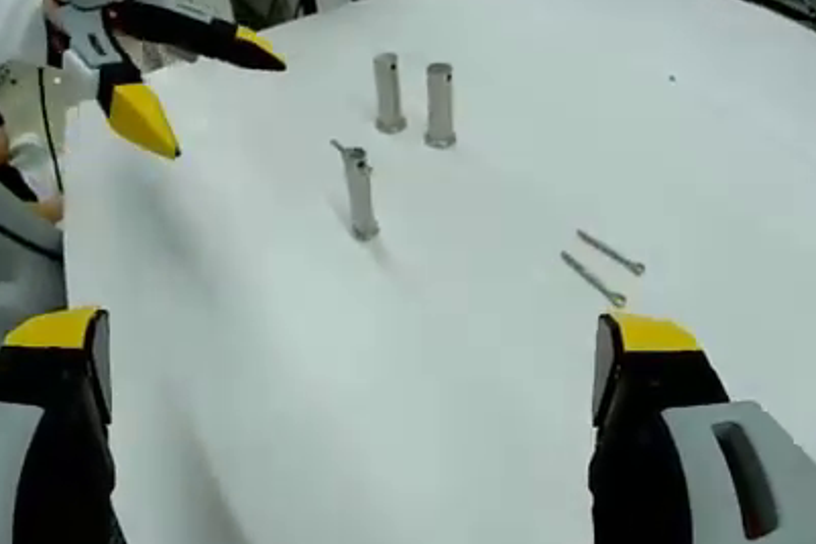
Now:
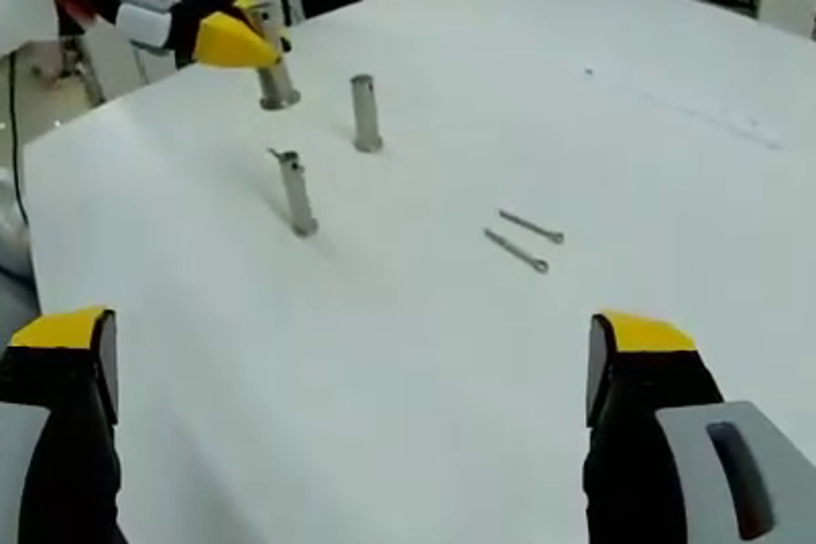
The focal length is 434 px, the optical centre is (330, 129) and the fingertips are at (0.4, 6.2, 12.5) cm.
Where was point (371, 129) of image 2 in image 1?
[445, 123]
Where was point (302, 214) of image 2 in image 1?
[363, 217]
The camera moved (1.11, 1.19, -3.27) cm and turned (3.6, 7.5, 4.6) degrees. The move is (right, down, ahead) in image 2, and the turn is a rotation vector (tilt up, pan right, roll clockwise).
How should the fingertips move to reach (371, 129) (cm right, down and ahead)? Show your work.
In image 1: (445, 123)
Lens distortion: too large to triangulate
Estimated depth ≈ 37.0 cm
Right of the camera = (x - centre x) × depth / focal length = (371 - 330) × 37.0 / 434 = 3.5 cm
Down from the camera = (y - centre y) × depth / focal length = (129 - 129) × 37.0 / 434 = 0.0 cm
From the fingertips = (right, down, depth) - fingertips = (3.5, 0.0, 37.0) - (0.4, 6.2, 12.5) = (3.1, -6.2, 24.5) cm
If I closed now, would that point be between the fingertips? no
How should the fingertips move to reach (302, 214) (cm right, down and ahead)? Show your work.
In image 1: (363, 217)
Lens distortion: small
With the camera's turn undone = (363, 217) rotated by (-3.6, -7.5, -4.6) degrees = (314, 245)
Shift in y = 245 - 214 = 31 px
Pixels from centre = 245 - 129 = 116 px
Depth = (focal length × move down - pixels from centre × move ahead) / shift = (434 × 1.19 - 116 × (-3.27)) / 31 = (516.46 - (-379.32)) / 31 = 895.78 / 31 = 28.9 cm
Right of the camera = (x - centre x) × depth / focal length = (302 - 330) × 28.9 / 434 = -1.9 cm
Down from the camera = (y - centre y) × depth / focal length = (214 - 129) × 28.9 / 434 = 5.7 cm
From the fingertips = (right, down, depth) - fingertips = (-1.9, 5.7, 28.9) - (0.4, 6.2, 12.5) = (-2.3, -0.5, 16.4) cm
If I closed now, would that point be between the fingertips? no
